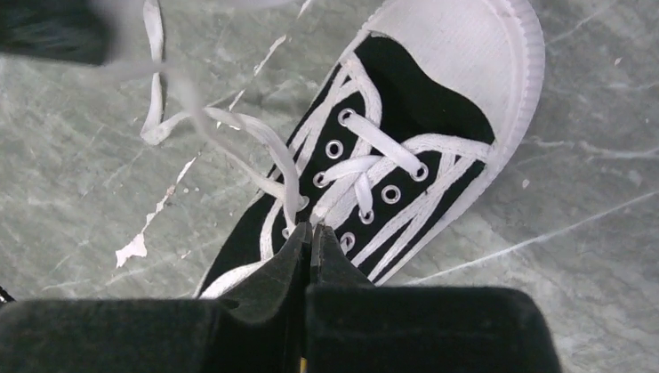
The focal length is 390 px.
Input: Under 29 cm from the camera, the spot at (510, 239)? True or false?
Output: True
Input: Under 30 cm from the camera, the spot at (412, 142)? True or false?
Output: True
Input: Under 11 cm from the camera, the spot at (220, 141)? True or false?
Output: False
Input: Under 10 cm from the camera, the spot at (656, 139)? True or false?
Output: False
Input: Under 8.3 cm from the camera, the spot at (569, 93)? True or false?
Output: False
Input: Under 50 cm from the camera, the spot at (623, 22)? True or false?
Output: True
